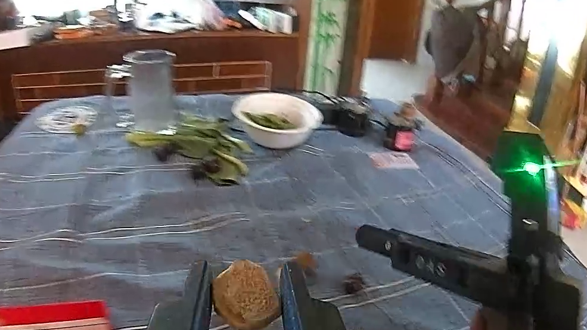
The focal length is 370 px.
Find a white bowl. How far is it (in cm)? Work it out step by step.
Position in the image: (297, 110)
Edges: (239, 120), (322, 120)
Size in the image = 322 - 239 = 83 px
Physical size ≈ 14.4 cm
Distance = focal length × physical size / size in the image = 370 × 14.4 / 83 = 64.2 cm
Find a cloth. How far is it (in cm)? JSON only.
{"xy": [62, 218], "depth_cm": 41.9}
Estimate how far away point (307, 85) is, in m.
1.523
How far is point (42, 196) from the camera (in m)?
0.455
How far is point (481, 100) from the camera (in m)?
2.793
